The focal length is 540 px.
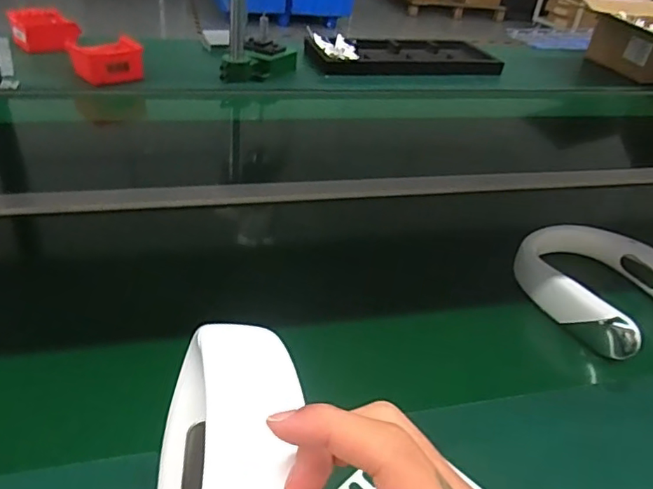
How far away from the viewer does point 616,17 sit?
1556 millimetres

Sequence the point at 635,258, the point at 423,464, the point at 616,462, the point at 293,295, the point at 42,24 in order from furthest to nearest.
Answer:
the point at 293,295 → the point at 42,24 → the point at 635,258 → the point at 616,462 → the point at 423,464

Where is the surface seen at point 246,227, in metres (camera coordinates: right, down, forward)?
(-0.224, -0.048, 1.506)

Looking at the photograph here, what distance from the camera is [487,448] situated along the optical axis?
539mm

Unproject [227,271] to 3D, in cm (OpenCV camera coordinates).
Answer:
(-28.8, 7.8, 156.9)

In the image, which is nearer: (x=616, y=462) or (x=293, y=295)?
(x=616, y=462)

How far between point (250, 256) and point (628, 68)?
1196mm

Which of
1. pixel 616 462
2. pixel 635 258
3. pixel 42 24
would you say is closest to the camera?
pixel 616 462

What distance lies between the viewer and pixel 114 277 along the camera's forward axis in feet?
4.633

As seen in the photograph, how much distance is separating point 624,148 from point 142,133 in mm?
1341

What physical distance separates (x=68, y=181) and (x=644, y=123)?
154.5cm

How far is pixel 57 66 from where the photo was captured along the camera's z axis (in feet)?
3.811

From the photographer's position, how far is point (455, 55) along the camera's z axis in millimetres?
1436

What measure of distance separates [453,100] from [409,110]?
0.603 ft

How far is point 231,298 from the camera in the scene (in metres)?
1.575

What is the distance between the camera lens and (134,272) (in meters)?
1.444

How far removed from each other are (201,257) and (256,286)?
18.1 cm

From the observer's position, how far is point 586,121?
1620mm

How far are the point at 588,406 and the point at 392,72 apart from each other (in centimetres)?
99.9

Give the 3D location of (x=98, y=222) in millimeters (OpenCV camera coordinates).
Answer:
(-564, -54, 1325)

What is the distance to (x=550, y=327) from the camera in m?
0.653

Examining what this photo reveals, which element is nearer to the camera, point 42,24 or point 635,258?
point 635,258

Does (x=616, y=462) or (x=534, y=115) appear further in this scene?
(x=534, y=115)
